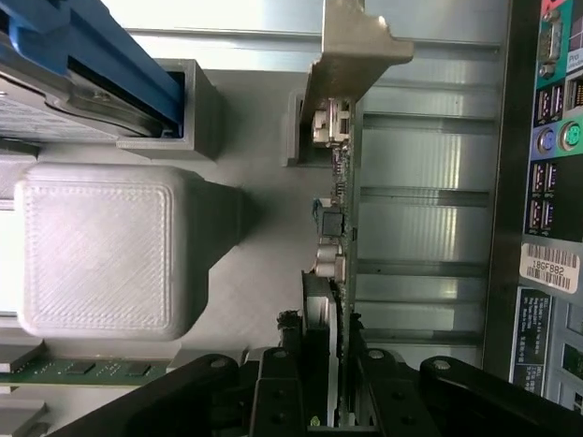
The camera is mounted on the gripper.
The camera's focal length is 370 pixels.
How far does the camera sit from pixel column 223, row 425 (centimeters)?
about 9.7 centimeters
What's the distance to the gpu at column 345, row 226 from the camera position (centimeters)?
about 12.9 centimeters
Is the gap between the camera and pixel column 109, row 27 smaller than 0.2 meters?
yes
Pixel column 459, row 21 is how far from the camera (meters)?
about 0.194 meters
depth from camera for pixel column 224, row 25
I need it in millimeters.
about 195 millimeters
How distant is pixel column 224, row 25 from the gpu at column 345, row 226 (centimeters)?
about 13.6 centimeters
